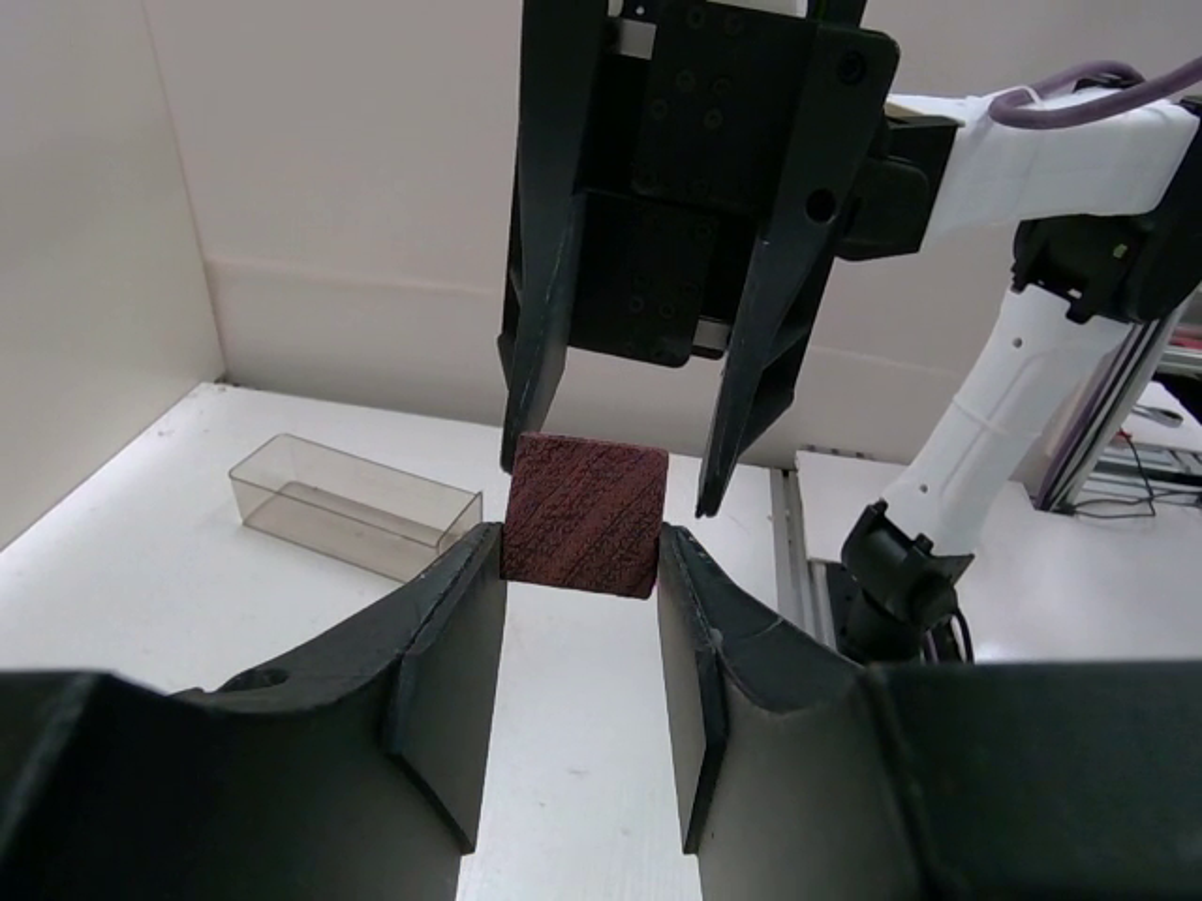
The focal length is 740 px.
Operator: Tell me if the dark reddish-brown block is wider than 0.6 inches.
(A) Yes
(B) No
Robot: (A) Yes
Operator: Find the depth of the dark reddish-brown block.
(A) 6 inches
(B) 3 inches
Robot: (A) 6 inches
